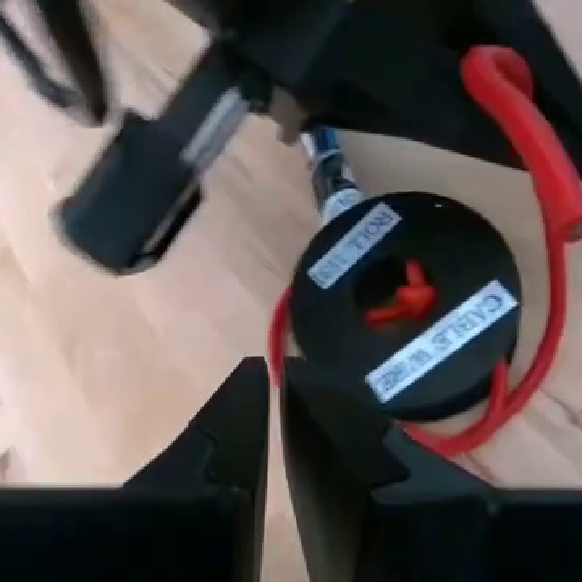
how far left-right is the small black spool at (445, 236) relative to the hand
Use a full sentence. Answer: With respect to the gripper tips, the lateral displacement of the small black spool is 5.4cm to the right.
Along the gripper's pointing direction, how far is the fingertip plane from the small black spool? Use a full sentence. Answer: In the gripper's forward direction, the gap from the tips to the small black spool measures 5.7cm.
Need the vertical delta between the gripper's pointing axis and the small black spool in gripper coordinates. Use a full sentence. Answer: In the end effector frame, the vertical misalignment between the approach axis and the small black spool is 1.5cm up.
